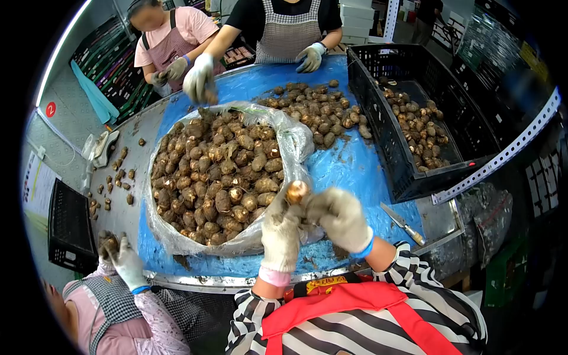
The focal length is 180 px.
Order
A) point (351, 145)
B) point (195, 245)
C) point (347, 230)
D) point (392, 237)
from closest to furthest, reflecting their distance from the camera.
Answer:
1. point (347, 230)
2. point (195, 245)
3. point (392, 237)
4. point (351, 145)

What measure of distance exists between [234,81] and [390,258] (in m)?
1.045

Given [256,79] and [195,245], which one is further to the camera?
[256,79]

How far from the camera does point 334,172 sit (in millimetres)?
597

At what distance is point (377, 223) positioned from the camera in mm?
515

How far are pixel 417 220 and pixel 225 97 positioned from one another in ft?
3.301

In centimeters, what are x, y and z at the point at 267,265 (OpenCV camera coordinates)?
(-5.0, 14.6, 28.2)

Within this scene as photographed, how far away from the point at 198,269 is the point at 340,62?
119.0 centimetres

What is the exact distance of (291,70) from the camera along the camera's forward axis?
2.844 ft

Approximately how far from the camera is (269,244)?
0.288 metres

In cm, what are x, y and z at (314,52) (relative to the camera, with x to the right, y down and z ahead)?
(7.2, -50.3, 58.7)

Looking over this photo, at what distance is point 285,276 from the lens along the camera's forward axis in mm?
292

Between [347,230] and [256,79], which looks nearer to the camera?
[347,230]

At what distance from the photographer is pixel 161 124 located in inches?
32.84

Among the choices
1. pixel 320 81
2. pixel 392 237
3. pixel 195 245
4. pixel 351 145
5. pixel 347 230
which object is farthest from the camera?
pixel 320 81

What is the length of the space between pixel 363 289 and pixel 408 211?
1.280 ft

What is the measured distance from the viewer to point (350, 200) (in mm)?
270

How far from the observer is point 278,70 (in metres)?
0.869

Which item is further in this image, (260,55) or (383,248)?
(260,55)

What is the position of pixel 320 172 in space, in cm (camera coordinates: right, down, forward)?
(8.2, -2.3, 60.3)

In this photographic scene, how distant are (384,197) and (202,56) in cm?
72.8

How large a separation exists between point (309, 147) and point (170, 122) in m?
0.868

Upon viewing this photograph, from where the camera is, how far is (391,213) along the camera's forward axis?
523 mm
